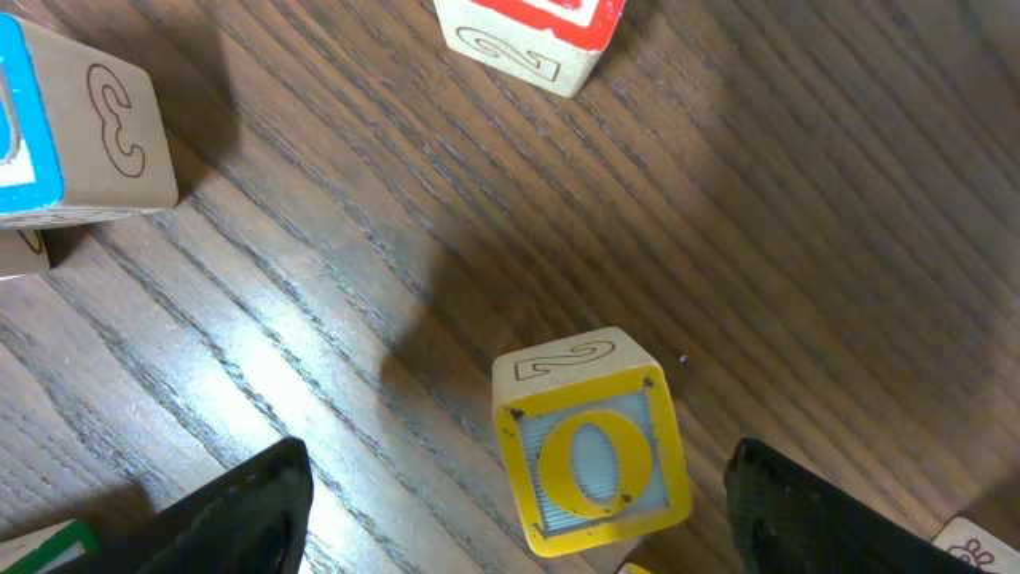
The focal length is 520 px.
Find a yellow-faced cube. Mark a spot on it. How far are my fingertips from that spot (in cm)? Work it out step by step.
Where the fingertips would meet: pixel (508, 471), depth ≈ 9.5 cm
Yellow-faced cube: pixel (582, 405), depth ≈ 8.8 cm
Forward = object depth - fingertip depth = 8.8 - 9.5 = -0.7 cm
Right of the fingertips ≈ 1.3 cm
Down from the fingertips ≈ -1.4 cm
Straight-line distance = √(forward² + right² + down²) = √((-0.7)² + 1.3² + (-1.4)²) = 2.0 cm
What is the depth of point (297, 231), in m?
0.113
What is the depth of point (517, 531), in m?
0.123
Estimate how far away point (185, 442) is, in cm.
11.8
